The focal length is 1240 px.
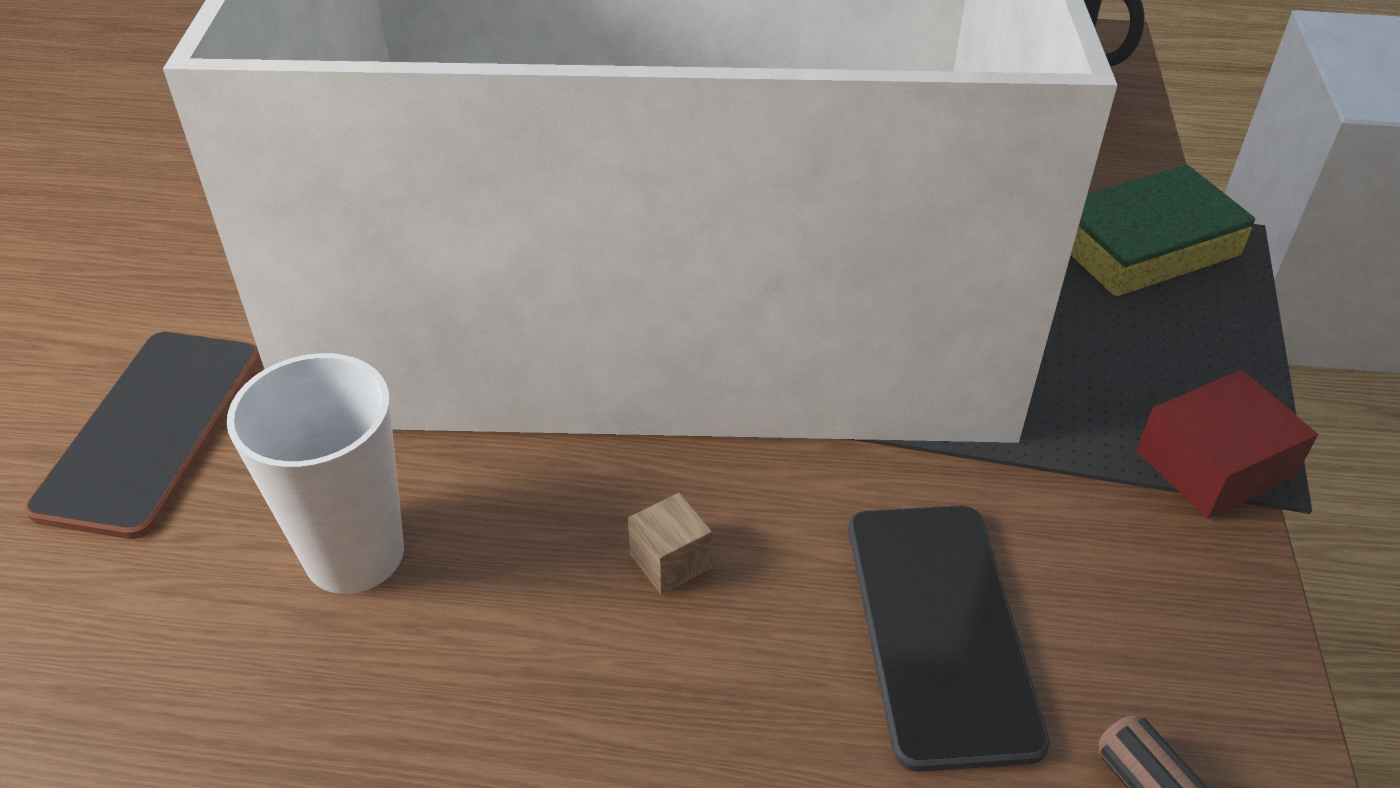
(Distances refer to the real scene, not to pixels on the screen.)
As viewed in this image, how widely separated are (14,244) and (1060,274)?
0.644 metres

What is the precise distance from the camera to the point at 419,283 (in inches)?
23.79

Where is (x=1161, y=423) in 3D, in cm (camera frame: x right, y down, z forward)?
(23.9, 1.5, 64.5)

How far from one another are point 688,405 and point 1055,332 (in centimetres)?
23.4

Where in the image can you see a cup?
(334, 490)

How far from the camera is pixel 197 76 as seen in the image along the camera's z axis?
0.526 metres

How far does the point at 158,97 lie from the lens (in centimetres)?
91.8

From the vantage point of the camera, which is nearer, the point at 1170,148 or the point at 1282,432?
the point at 1282,432

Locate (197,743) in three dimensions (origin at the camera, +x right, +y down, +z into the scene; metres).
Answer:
(-0.222, 0.154, 0.549)

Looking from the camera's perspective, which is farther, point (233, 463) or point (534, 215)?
point (233, 463)

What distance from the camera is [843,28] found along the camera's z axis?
2.694ft

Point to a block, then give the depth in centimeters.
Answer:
(1225,443), 62.9 centimeters

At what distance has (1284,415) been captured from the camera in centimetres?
64.3

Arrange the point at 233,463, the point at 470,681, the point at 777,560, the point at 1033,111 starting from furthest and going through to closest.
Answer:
1. the point at 233,463
2. the point at 777,560
3. the point at 470,681
4. the point at 1033,111

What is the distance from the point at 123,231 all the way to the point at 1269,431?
69.7 cm

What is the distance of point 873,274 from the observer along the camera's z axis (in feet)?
1.947

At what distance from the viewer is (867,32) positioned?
823 mm

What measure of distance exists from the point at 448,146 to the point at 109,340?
12.21 inches

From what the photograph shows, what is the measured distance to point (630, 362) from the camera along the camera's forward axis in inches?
25.14
